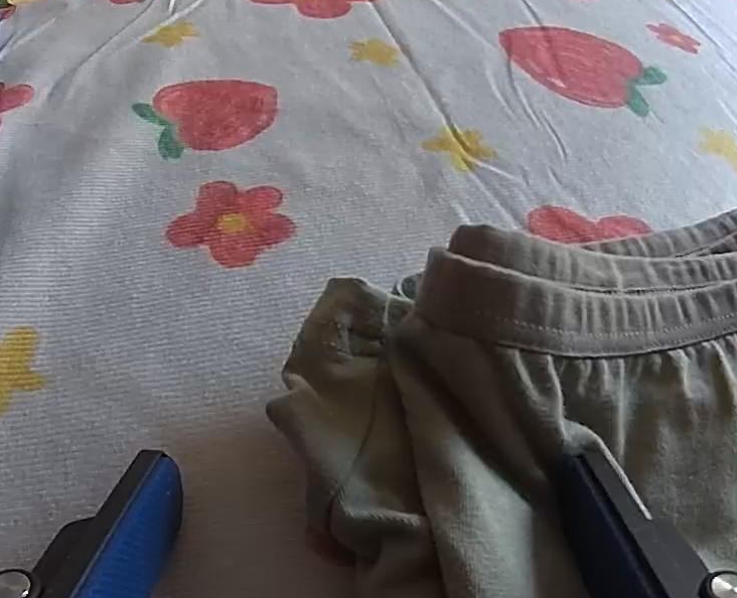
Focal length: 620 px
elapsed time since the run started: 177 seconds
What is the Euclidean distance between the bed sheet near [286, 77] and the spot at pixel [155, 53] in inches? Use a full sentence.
Between the bed sheet near [286, 77] and the spot at pixel [155, 53], the distance is 2.5 inches.

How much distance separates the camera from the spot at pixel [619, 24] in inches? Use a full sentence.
The spot at pixel [619, 24] lies at roughly 12.7 inches from the camera.

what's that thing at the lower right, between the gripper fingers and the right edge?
a greenish-grey garment with an elastic waistband

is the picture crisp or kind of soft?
it's kind of soft and a bit grainy, though you can still make out the main shapes.

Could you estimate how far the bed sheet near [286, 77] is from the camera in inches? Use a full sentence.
The camera sees the bed sheet near [286, 77] at a depth of 9.5 inches.

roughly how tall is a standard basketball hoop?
about 10 feet, or 3.05 metres

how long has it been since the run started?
it's been 177 seconds since the run started.

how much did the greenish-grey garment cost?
can't tell from a photo

